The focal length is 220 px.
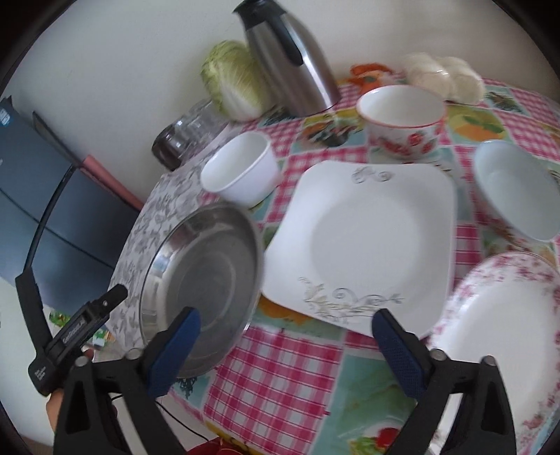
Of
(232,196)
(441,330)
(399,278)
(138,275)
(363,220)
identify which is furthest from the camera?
(138,275)

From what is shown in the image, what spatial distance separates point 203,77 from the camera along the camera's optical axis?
13.26 inches

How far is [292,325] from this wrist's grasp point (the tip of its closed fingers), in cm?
6.6

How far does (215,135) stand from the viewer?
1.592ft

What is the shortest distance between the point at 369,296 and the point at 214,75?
46.4 centimetres

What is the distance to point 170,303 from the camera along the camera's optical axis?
0.282m

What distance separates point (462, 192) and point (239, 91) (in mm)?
429

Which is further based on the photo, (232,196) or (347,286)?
(232,196)

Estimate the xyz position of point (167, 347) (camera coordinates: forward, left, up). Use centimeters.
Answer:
(7.0, 4.7, -4.1)

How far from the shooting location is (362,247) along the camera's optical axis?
0.597ft

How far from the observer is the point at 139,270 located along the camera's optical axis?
384 mm

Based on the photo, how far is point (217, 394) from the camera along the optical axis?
18.1 centimetres

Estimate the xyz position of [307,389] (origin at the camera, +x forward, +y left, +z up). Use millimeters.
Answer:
(150, -20, -118)

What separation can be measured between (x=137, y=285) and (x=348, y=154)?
0.446 meters

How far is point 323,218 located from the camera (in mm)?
217

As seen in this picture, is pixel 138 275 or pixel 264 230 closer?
pixel 264 230

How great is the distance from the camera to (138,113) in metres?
0.614

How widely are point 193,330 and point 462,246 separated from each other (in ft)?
0.688

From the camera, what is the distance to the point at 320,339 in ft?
0.550

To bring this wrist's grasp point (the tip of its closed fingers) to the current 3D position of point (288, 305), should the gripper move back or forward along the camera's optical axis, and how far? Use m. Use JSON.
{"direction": "forward", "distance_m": 0.041}

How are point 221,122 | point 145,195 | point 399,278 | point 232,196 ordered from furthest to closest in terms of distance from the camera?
point 145,195, point 221,122, point 232,196, point 399,278

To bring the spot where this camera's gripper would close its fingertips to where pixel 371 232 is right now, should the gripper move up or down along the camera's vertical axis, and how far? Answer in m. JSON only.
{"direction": "up", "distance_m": 0.050}

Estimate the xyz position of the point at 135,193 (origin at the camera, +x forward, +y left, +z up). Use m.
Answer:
(1.208, 1.031, 0.374)

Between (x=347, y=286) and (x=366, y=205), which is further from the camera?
(x=366, y=205)

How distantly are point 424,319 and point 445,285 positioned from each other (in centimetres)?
2.8

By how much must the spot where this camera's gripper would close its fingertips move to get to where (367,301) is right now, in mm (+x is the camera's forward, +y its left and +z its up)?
(28, -65, -7)

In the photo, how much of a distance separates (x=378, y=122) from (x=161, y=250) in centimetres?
34.8
